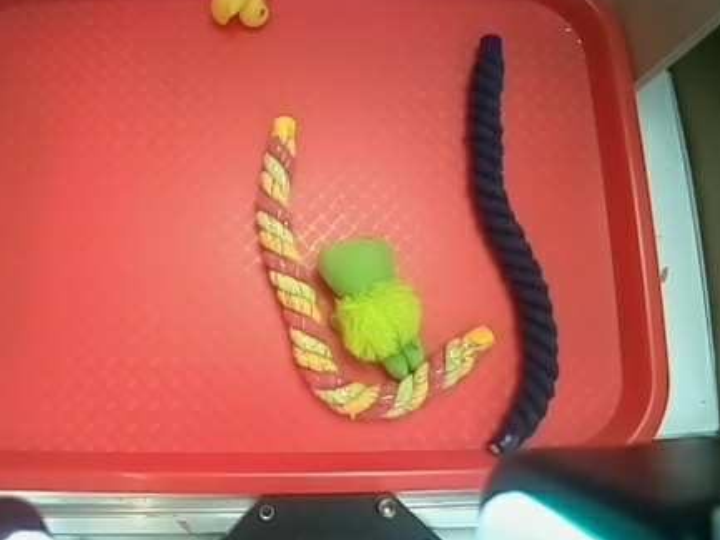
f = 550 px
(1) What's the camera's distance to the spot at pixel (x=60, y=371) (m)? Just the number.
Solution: 0.267
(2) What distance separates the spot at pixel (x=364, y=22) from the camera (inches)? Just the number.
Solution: 13.0
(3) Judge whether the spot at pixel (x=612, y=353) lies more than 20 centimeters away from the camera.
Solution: yes
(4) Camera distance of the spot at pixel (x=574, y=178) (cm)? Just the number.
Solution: 33.3
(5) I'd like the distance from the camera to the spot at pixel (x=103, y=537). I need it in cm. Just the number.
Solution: 25.6
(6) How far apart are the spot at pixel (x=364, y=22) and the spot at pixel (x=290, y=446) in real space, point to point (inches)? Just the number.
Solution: 9.6
